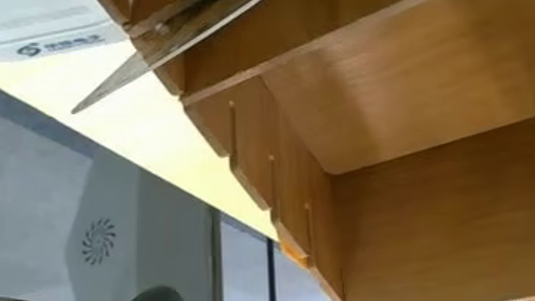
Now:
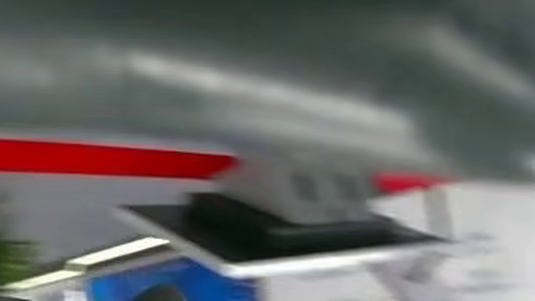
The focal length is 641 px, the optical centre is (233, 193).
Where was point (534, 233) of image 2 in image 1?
out of view
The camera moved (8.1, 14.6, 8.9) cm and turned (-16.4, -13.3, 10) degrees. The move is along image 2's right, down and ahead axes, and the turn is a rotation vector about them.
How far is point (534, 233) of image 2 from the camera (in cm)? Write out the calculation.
Same point in image 1: out of view, so can't triangulate
Depth ≈ 520.0 cm
